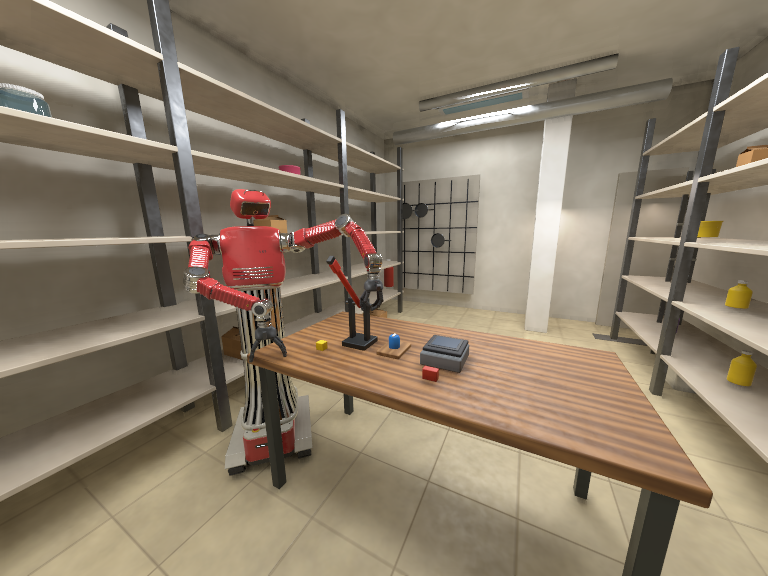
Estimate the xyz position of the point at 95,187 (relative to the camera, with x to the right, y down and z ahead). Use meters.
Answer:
(-1.845, -0.643, 1.735)

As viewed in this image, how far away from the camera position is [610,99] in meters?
2.848

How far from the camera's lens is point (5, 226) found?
1448mm

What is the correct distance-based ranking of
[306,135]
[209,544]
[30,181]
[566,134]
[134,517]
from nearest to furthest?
[209,544]
[134,517]
[30,181]
[306,135]
[566,134]

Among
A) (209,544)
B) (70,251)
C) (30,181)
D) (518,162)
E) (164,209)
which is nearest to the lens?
(209,544)

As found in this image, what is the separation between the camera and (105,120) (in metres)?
1.749

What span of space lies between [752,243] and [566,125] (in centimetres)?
209.0

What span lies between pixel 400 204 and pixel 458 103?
1.485 metres

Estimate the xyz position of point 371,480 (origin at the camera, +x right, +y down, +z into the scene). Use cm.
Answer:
(-7.1, 109.1, 153.8)

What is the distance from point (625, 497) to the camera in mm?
1420

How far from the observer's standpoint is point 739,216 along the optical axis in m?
2.504

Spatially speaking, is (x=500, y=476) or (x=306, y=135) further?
(x=306, y=135)

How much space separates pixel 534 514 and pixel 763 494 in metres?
1.252

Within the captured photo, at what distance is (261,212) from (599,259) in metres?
4.418

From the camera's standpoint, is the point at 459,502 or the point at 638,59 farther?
the point at 638,59

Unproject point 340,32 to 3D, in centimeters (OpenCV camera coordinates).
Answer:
(-36.2, -212.9, 226.0)

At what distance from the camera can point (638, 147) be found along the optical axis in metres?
3.454

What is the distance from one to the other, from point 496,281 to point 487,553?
386.9 cm

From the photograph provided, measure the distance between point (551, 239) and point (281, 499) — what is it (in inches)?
146.34

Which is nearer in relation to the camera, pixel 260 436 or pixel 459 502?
pixel 459 502

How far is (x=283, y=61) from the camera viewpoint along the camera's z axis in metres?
2.635

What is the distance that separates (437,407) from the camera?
3.000 ft

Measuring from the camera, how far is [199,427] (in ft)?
6.481
